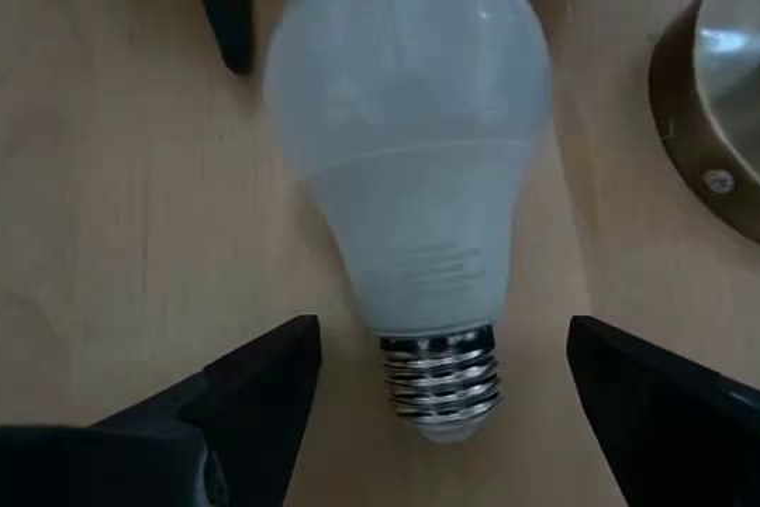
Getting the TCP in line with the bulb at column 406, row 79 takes 1.0 cm to the left and 5.7 cm up.
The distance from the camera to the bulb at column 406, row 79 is 7.3 cm.
